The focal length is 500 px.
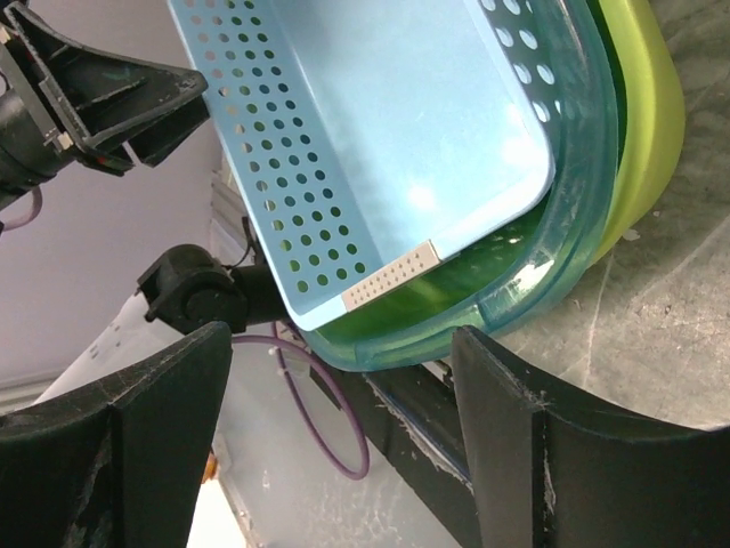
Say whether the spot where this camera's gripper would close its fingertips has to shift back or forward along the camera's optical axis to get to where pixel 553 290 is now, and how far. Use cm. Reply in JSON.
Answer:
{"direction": "forward", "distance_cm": 3.3}

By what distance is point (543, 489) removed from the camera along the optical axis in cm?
7.6

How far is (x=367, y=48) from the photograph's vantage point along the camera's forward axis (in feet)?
1.049

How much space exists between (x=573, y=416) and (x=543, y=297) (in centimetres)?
11.4

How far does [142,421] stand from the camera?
9.0cm

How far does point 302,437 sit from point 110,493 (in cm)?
52.4

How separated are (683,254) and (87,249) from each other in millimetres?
700

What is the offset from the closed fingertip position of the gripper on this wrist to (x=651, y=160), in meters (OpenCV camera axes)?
(0.095, -0.053, 0.003)

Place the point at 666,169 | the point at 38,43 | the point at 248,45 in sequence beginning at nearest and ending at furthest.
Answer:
the point at 666,169 < the point at 38,43 < the point at 248,45

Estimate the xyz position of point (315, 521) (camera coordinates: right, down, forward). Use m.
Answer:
(-0.059, 0.290, 0.579)

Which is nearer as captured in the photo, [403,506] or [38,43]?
[38,43]

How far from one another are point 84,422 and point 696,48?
0.250 m

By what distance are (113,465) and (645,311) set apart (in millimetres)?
233

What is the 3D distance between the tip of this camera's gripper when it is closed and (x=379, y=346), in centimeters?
11.5

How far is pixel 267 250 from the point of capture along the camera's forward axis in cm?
32.5

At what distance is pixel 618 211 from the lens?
160mm

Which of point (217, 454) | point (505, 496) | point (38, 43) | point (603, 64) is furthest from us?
point (217, 454)

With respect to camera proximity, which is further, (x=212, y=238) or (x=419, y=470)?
(x=212, y=238)

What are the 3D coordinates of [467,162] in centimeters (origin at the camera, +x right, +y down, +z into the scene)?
(5.7, -6.3, 27.9)

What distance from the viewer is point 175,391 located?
0.105 meters

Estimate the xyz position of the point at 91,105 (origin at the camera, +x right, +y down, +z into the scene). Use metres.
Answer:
(-0.170, -0.104, 0.303)

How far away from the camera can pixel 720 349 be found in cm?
21.0

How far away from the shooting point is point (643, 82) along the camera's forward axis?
0.146 m

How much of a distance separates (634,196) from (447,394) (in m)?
0.234

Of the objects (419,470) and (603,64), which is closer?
(603,64)

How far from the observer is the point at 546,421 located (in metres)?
0.076

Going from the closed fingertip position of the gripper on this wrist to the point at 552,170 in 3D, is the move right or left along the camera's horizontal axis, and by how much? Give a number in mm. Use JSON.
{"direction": "right", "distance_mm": 69}
